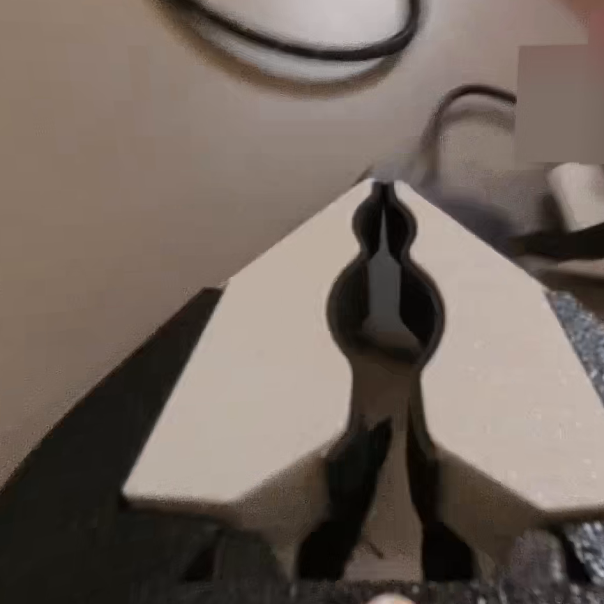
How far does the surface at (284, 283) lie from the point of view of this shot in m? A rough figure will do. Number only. 0.10
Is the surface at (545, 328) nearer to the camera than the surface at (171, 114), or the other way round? surface at (545, 328)
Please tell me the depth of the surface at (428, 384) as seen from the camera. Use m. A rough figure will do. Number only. 0.08
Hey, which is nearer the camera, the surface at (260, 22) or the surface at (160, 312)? surface at (160, 312)
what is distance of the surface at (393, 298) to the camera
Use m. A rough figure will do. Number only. 0.19
